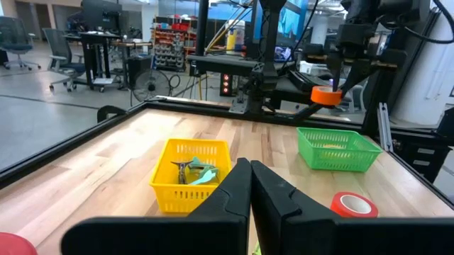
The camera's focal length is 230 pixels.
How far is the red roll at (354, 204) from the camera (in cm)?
34.8
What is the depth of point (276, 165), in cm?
50.4
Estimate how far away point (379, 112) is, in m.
0.704
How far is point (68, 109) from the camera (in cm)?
267.7
